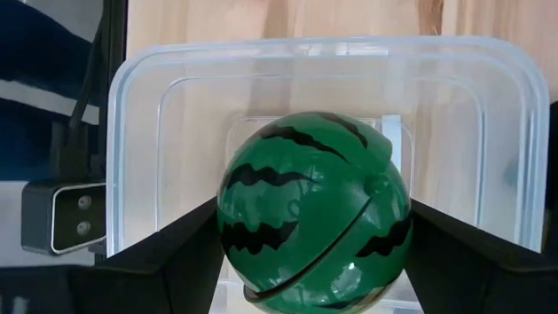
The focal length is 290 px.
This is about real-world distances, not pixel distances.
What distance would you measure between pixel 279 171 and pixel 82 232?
193 mm

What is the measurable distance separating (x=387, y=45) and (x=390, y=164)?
54mm

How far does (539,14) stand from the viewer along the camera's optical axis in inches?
6.52

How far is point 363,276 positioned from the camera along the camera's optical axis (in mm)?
67

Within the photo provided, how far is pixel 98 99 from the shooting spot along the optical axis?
0.225 m

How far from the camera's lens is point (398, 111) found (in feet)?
0.599

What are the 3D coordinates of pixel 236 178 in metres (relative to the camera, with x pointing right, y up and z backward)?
(-0.011, -0.006, -0.074)

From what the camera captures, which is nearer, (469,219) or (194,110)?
(469,219)

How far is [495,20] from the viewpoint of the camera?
0.170 metres

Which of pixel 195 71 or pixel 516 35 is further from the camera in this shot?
pixel 516 35

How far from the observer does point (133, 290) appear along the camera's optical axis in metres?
0.050

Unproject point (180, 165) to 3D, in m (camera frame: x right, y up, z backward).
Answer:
(-0.073, -0.006, -0.215)

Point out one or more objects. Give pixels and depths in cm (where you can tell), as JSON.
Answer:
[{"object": "clear tupperware", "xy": [147, 157]}, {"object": "green striped toy watermelon", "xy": [311, 210], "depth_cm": 6.5}]

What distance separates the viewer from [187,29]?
211 millimetres

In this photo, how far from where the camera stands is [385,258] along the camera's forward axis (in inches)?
2.68

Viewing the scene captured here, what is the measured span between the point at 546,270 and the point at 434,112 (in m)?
0.150

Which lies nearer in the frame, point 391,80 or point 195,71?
point 195,71

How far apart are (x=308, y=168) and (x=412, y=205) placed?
0.045 metres
